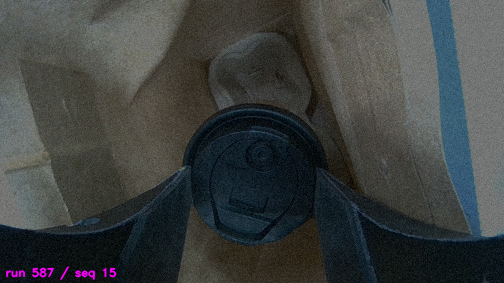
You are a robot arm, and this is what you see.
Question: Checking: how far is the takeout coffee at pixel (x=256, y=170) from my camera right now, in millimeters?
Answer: Approximately 139mm

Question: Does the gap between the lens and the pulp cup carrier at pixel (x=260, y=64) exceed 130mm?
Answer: Yep

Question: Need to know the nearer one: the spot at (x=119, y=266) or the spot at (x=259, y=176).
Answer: The spot at (x=119, y=266)

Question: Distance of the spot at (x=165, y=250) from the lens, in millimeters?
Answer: Approximately 98mm

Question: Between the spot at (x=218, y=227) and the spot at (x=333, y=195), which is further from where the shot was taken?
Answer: The spot at (x=218, y=227)

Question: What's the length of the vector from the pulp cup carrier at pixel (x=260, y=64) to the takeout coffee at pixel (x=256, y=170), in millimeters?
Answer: Approximately 119mm

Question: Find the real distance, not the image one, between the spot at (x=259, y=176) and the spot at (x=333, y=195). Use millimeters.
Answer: Approximately 43mm

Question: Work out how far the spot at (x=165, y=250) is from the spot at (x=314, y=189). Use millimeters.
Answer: Approximately 80mm

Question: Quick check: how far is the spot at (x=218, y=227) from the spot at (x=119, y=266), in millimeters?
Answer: Approximately 88mm

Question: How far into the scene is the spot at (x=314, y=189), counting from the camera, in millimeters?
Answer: Approximately 138mm

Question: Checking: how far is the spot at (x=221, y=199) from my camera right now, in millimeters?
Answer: Approximately 148mm

